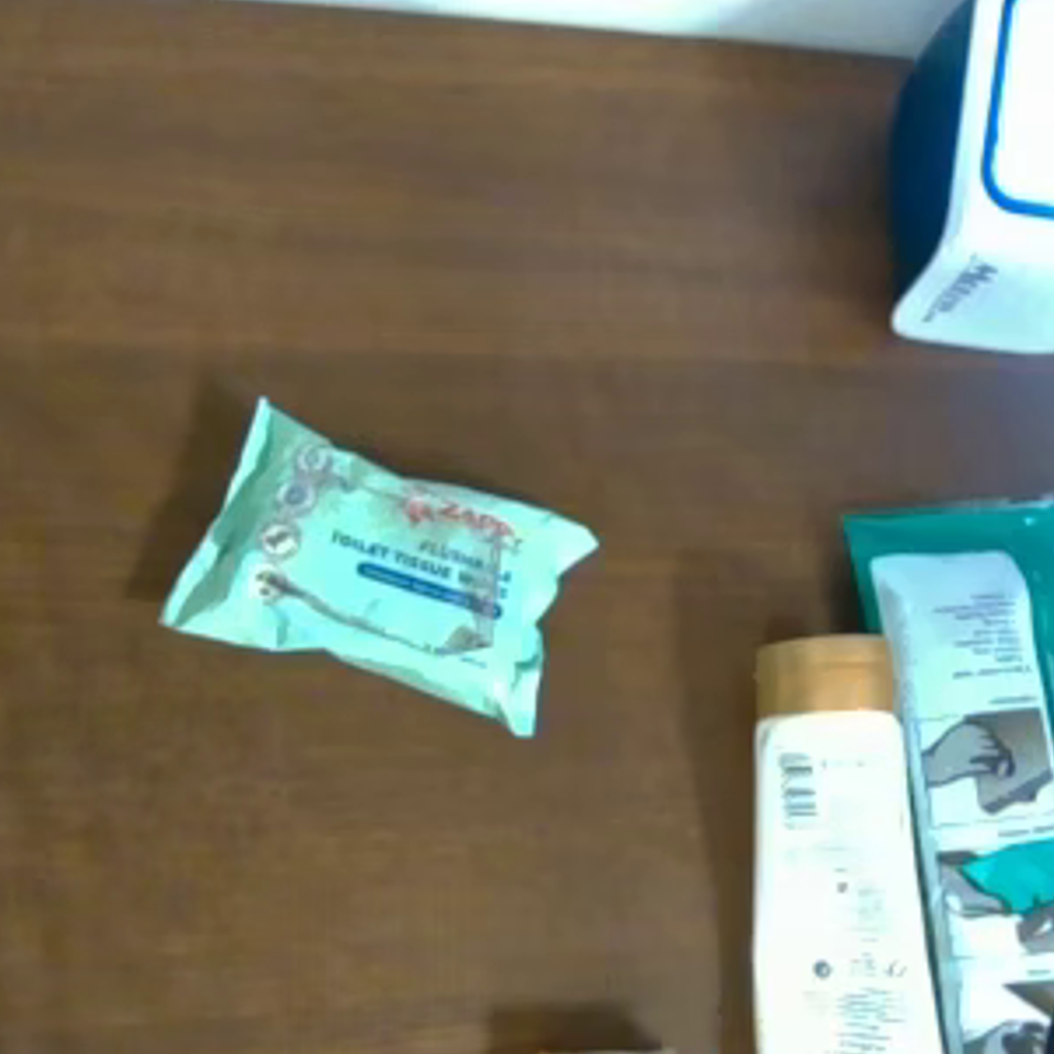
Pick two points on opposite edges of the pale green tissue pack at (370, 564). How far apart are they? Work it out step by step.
Real size: about 11.0 cm
Endpoints: (221, 515), (537, 620)
Size in the image = sqrt((537 - 221)^2 + (620 - 515)^2) = 333 px
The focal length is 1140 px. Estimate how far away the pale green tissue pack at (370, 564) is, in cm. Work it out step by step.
Depth = focal length * real size / size in the image = 1140 * 11.0 / 333 = 37.7 cm
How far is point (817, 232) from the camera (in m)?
0.47
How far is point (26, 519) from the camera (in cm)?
38.8
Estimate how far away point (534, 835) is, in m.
0.40
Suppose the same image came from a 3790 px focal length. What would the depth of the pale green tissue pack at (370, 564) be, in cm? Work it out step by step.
Depth = focal length * real size / size in the image = 3790 * 11.0 / 333 = 125.2 cm
